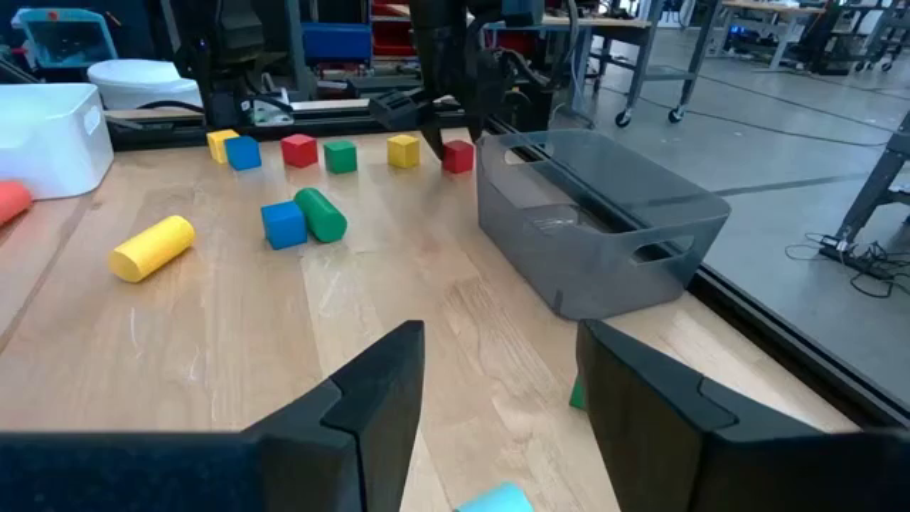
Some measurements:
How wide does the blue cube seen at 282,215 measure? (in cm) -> About 3.2 centimetres.
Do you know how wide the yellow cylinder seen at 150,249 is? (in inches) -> About 1.2 inches.
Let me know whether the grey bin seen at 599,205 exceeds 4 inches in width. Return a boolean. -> True
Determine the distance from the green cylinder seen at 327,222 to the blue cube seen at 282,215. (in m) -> About 0.039 metres.
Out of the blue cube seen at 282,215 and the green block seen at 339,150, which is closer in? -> The blue cube.
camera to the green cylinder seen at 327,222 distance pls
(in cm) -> About 41.0 centimetres.
